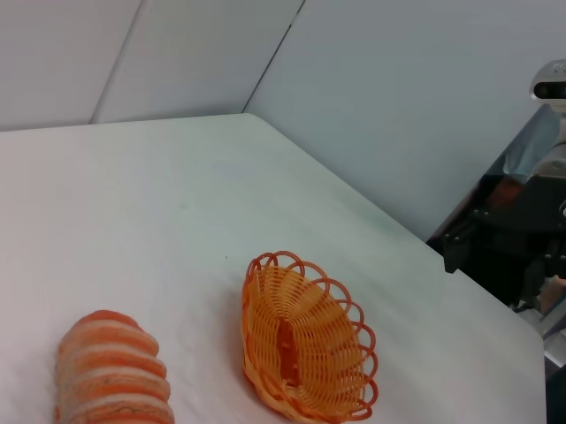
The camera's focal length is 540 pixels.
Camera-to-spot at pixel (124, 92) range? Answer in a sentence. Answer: The range from the camera to the spot at pixel (124, 92) is 648 mm.
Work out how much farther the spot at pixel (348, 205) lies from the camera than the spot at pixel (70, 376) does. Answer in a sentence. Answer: In this image, the spot at pixel (348, 205) is behind the spot at pixel (70, 376) by roughly 562 mm.
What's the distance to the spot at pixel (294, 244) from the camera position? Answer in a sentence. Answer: Seen from the camera, the spot at pixel (294, 244) lies at a depth of 662 mm.
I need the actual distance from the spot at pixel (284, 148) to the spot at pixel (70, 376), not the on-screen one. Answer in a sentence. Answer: The actual distance between the spot at pixel (284, 148) and the spot at pixel (70, 376) is close to 668 mm.
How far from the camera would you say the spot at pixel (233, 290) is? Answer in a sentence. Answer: The estimated depth of the spot at pixel (233, 290) from the camera is 519 mm.
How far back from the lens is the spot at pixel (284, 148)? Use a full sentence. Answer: The distance between the camera and the spot at pixel (284, 148) comes out to 928 mm.
